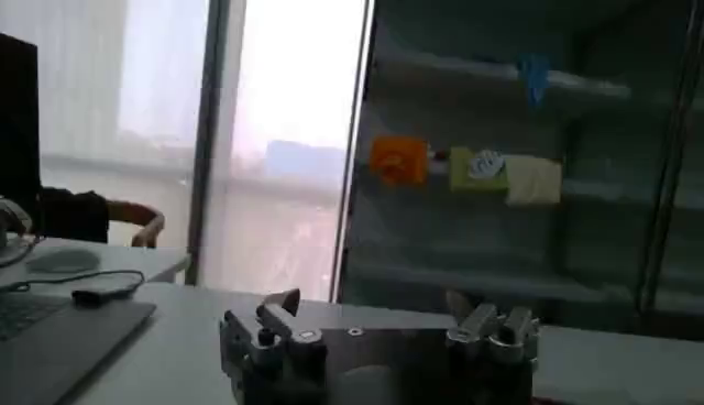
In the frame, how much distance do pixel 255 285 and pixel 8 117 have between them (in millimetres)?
1225

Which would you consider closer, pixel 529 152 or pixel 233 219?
pixel 529 152

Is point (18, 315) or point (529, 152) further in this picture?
point (529, 152)

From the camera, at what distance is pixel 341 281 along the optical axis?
1.082 metres

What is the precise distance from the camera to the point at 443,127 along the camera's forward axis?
1.560 m

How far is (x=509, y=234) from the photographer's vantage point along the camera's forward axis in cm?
158.0

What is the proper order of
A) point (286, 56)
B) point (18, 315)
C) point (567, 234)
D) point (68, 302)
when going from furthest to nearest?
point (286, 56) > point (567, 234) > point (68, 302) > point (18, 315)

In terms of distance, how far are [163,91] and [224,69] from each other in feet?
1.033

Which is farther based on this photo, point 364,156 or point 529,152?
point 529,152

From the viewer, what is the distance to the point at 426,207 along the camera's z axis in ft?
5.095

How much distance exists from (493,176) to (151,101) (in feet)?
5.174

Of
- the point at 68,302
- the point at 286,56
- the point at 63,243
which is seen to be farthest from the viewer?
the point at 286,56

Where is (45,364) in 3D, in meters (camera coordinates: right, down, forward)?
(-0.286, 0.147, 0.335)

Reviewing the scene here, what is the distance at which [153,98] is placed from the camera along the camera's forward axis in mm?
1724

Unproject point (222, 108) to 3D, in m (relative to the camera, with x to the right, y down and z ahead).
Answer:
(-0.623, -0.471, 1.729)

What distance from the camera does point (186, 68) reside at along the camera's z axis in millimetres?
1717

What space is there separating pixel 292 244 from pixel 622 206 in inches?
55.35

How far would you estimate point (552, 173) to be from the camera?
1195 mm

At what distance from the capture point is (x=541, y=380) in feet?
1.500

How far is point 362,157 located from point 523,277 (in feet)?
2.308

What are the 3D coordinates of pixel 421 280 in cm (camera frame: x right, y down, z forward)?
(22.2, 23.6, 117.6)

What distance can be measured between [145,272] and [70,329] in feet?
0.873

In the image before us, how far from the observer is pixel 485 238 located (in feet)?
5.172
